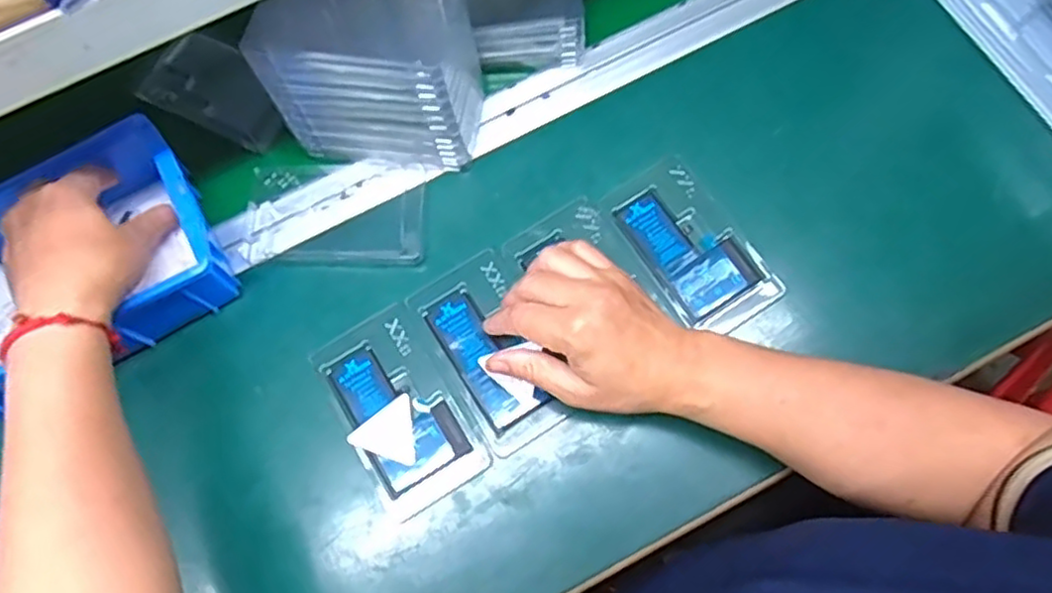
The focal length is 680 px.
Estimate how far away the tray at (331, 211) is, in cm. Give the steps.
Edges: (241, 255), (422, 167)
Physical span ~ 14.8 cm
Span in the image = sqrt((422 - 241)**2 + (255 - 167)**2) = 201 px
Depth = focal length * physical span / span in the image = 680 * 14.8 / 201 = 50.1 cm
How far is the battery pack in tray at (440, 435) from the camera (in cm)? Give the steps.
Edges: (348, 331), (445, 496)
Physical span ~ 12.8 cm
Span in the image = sqrt((445 - 348)**2 + (496 - 331)**2) = 191 px
Depth = focal length * physical span / span in the image = 680 * 12.8 / 191 = 45.6 cm
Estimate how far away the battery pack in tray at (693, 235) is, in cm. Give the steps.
Edges: (637, 176), (746, 322)
Physical span ~ 12.9 cm
Span in the image = sqrt((746 - 637)**2 + (322 - 176)**2) = 182 px
Depth = focal length * physical span / span in the image = 680 * 12.9 / 182 = 48.2 cm
